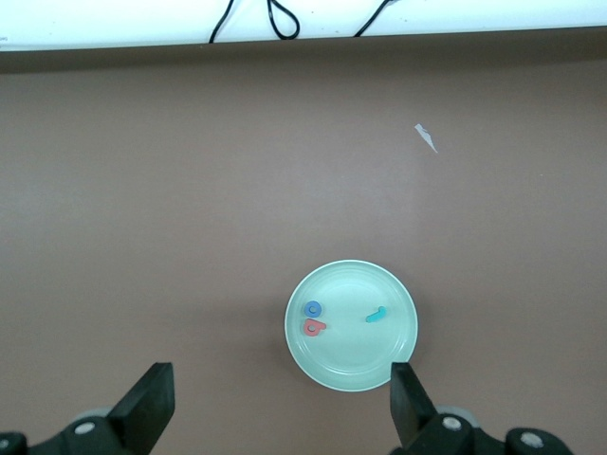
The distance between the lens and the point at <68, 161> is 24 in.
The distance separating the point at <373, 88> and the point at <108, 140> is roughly 17 in.
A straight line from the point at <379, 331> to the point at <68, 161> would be 23 in long.
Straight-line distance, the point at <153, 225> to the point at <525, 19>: 26 in.
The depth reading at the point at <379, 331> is 22 in.
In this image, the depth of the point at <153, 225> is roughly 23 in.
